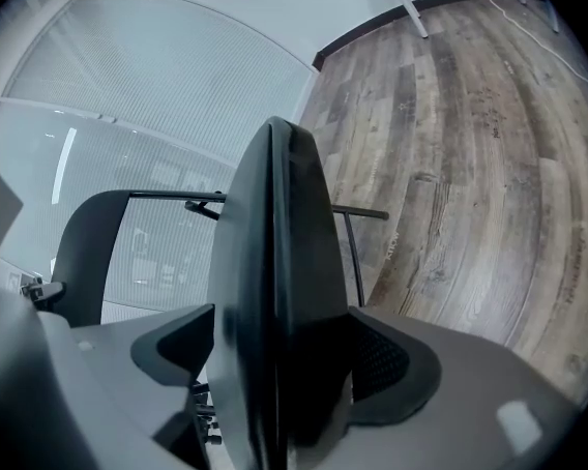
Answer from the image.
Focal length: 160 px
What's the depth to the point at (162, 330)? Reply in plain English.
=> In this image, the depth of the point at (162, 330) is roughly 62 mm.
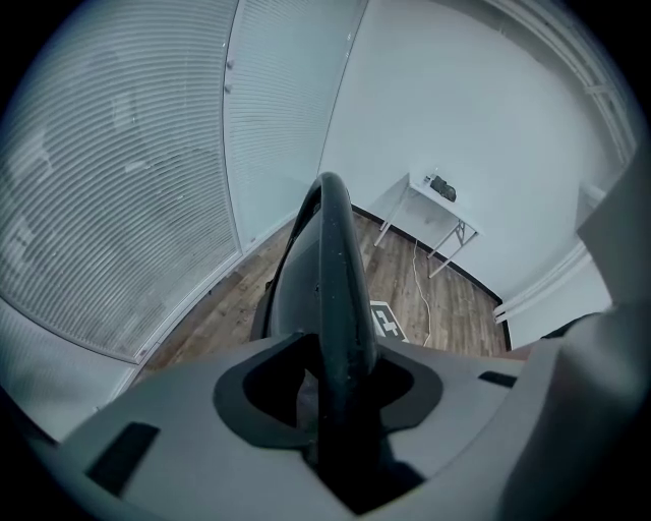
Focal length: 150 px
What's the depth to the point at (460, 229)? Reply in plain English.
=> In this image, the depth of the point at (460, 229) is roughly 1335 mm.
